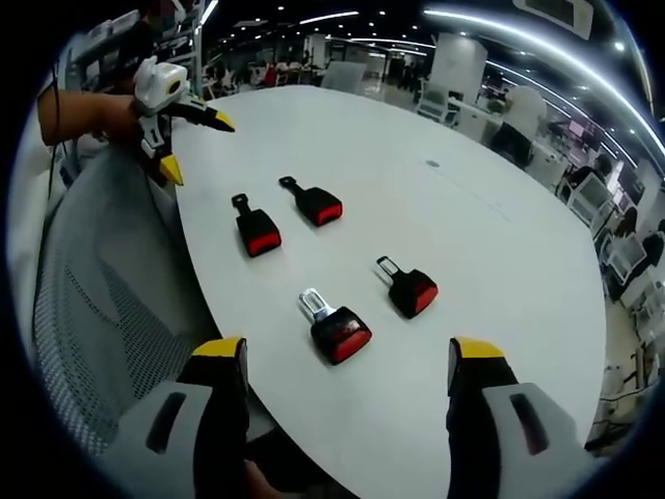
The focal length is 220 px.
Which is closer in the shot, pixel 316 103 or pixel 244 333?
pixel 244 333

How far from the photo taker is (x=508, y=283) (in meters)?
0.317

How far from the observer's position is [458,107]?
2061 mm

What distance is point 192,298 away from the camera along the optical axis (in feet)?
0.784

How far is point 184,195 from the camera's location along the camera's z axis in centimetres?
37.5

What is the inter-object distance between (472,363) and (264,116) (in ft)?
3.167

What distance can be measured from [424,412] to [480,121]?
9.734 feet

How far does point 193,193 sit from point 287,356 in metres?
0.383

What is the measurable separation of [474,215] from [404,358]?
39.4 centimetres

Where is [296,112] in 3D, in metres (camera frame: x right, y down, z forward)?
(-0.182, -0.583, 0.794)

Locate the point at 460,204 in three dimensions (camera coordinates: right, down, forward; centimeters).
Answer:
(29.7, -11.3, 47.5)

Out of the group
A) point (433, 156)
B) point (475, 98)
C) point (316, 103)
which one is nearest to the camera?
point (433, 156)

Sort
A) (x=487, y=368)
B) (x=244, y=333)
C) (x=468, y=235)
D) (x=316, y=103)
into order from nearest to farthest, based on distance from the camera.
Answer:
(x=487, y=368) < (x=244, y=333) < (x=468, y=235) < (x=316, y=103)

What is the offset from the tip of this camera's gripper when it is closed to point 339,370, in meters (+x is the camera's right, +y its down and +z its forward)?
(-0.004, 0.065, 0.082)

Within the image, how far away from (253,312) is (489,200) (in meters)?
0.659

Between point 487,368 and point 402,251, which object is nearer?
point 487,368

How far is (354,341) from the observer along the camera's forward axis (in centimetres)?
21.1

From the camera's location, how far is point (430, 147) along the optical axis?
27.71 inches

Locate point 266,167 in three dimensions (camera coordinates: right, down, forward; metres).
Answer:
(-0.166, -0.187, 0.458)

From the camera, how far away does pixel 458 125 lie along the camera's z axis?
2148mm

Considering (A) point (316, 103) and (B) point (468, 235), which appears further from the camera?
(A) point (316, 103)

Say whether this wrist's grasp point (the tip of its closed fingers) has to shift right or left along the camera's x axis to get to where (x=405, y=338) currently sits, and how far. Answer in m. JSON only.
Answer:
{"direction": "right", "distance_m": 0.075}

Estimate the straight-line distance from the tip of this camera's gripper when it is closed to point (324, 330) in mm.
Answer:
94

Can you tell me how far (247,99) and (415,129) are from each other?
3.356ft

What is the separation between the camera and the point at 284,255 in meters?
0.306

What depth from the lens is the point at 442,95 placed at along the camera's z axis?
2.155 meters

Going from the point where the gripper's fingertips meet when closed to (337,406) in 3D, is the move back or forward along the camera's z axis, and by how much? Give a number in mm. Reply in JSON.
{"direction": "forward", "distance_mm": 54}
